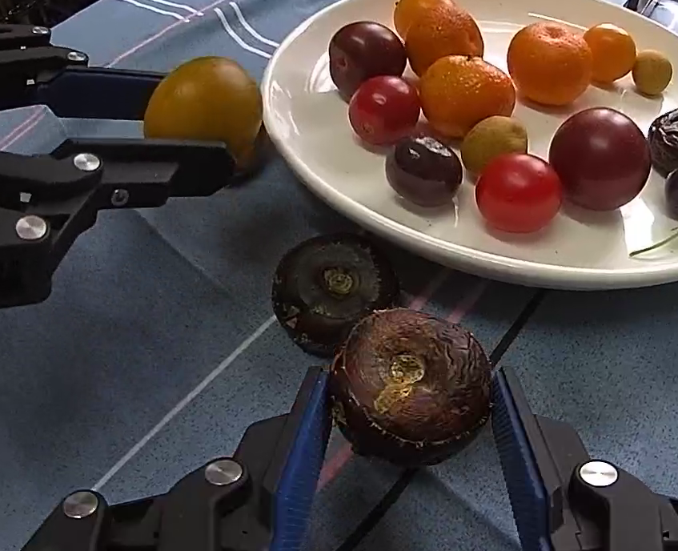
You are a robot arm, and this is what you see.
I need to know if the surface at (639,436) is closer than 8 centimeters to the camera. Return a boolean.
False
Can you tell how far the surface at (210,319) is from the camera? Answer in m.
Somewhere near 0.180 meters.
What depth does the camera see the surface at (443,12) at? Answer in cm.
Looks like 22.0 centimeters.
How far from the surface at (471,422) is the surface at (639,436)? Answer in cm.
That's roughly 6.9 centimeters.
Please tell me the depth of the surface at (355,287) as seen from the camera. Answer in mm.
Roughly 160 millimeters from the viewpoint.
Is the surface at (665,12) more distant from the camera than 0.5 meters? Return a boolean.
False
